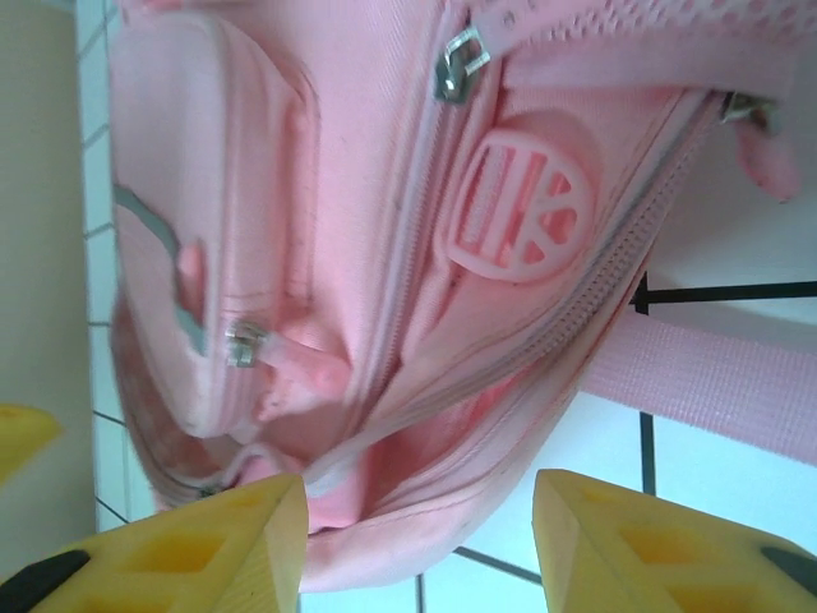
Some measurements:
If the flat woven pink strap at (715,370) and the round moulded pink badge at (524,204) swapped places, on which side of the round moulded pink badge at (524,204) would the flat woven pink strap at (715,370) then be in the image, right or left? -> Left.
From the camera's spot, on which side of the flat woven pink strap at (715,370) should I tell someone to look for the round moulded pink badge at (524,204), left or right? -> Left.
